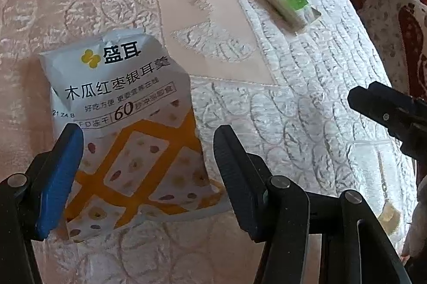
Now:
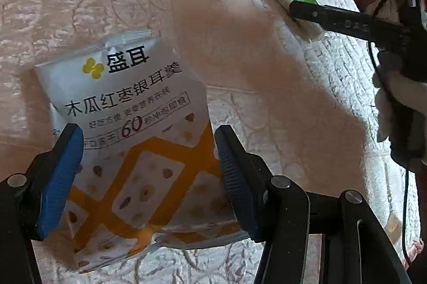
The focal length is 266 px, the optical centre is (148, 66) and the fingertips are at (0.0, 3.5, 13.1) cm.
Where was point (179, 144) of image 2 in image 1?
[165, 125]
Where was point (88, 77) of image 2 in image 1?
[86, 66]
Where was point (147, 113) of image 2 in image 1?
[137, 99]
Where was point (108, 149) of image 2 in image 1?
[101, 130]
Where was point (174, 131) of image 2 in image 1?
[160, 114]
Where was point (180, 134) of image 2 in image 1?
[166, 117]
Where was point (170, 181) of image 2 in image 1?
[156, 155]
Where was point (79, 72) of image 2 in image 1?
[78, 61]
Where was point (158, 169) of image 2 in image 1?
[146, 146]
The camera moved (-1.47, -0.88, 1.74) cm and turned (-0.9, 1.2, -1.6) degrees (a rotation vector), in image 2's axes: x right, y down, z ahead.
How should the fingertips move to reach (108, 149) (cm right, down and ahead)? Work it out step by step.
In image 1: (101, 130)
Lens distortion: small
With the camera's turn undone = (101, 130) rotated by (0.9, -1.2, 1.6) degrees = (94, 124)
Shift in y = 124 - 149 = -25 px
Pixels from centre = 124 - 66 = 58 px
Depth = (focal length * move down - pixels from centre * move ahead) / shift = (266 * (-0.88) - 58 * 1.74) / (-25) = (-234.08 - 100.92) / (-25) = -335 / (-25) = 13.4 cm
Right of the camera = (x - centre x) * depth / focal length = (108 - 148) * 13.4 / 266 = -2.0 cm
Down from the camera = (y - centre y) * depth / focal length = (149 - 66) * 13.4 / 266 = 4.2 cm
Offset = (right, down, depth) - fingertips = (-2.0, 4.2, 13.4) - (0.0, 3.5, 13.1) = (-2.0, 0.7, 0.3) cm
Between the fingers? maybe
